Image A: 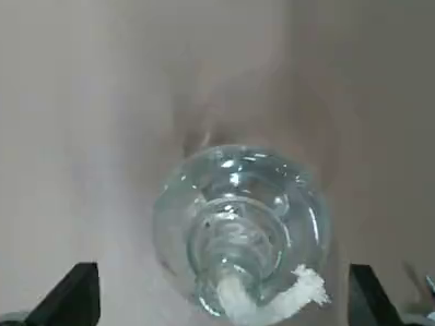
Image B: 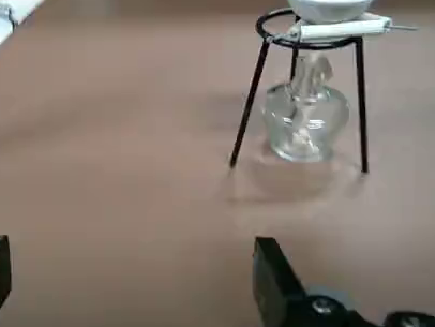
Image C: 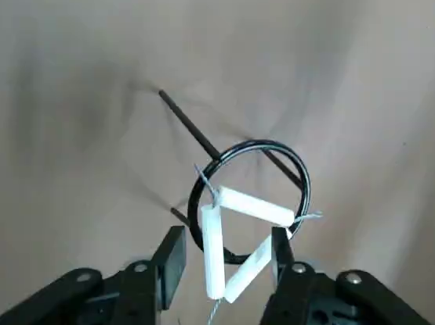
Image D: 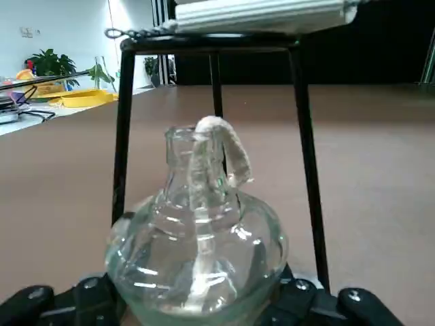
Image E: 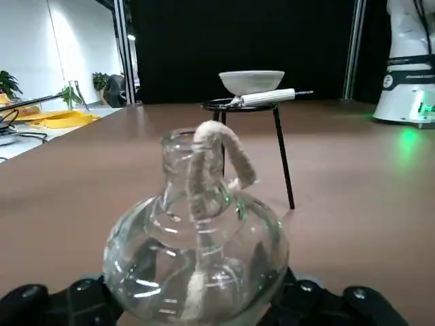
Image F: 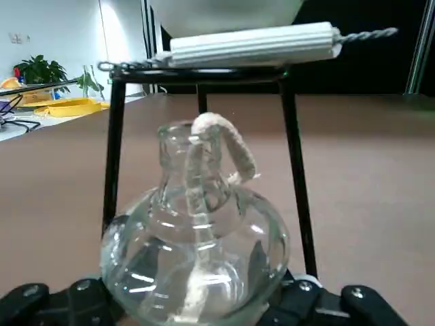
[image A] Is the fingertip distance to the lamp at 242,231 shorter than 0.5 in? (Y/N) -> N
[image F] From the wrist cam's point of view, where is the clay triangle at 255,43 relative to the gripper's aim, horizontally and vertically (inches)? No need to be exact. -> 1 in right / 4 in up
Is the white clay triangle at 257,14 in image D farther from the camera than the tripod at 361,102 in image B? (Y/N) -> N
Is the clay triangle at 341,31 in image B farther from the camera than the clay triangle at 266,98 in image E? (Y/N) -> Y
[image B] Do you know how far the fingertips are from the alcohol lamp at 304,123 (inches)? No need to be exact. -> Approx. 10 in
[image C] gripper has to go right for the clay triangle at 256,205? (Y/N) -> Y
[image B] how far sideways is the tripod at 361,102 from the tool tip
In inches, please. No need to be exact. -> 7 in right
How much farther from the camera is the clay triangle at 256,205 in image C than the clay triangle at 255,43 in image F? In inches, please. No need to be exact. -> 3 in
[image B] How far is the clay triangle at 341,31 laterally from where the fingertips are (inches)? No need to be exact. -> 5 in right
